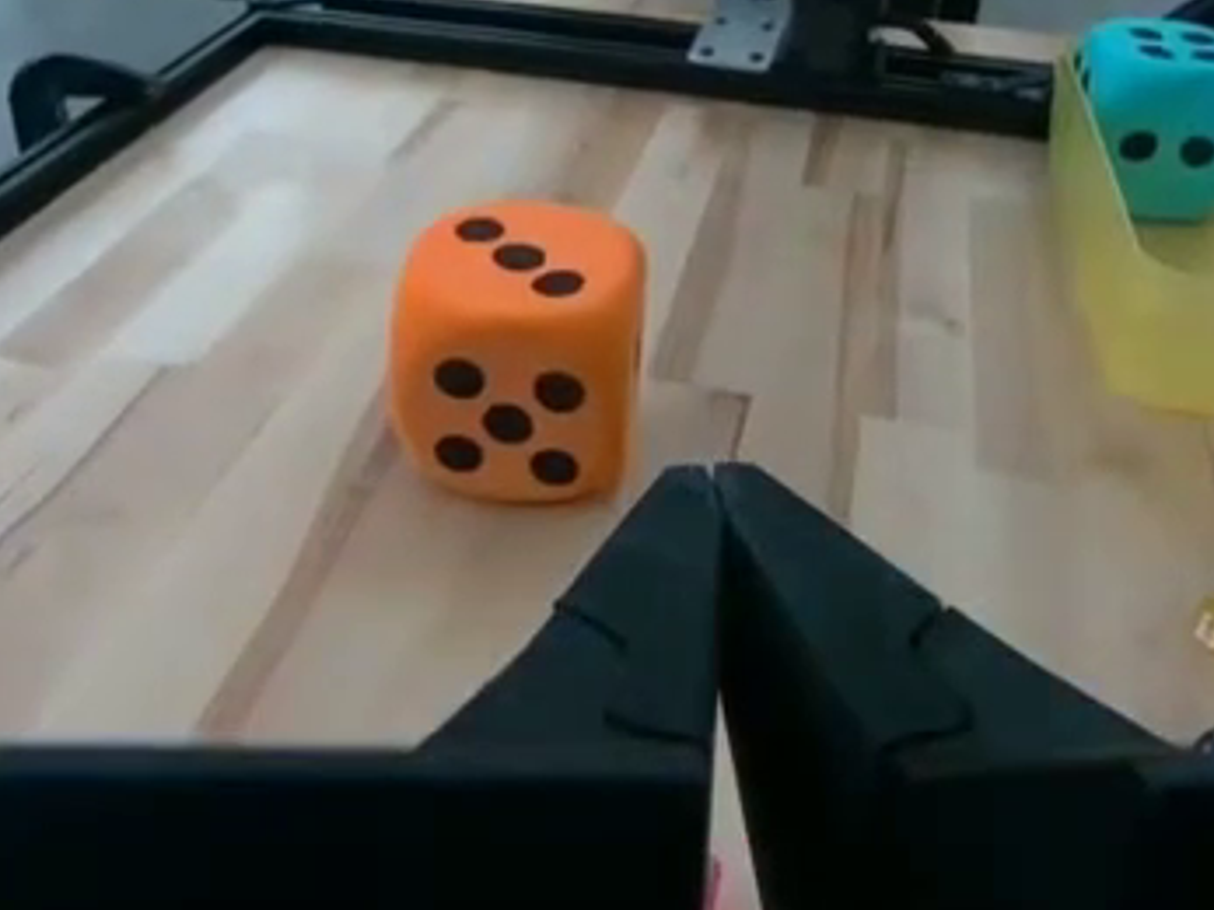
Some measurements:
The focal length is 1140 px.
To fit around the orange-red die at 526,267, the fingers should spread 8 cm.
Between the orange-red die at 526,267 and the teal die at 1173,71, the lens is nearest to the orange-red die.
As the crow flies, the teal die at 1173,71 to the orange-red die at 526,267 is 35 cm.
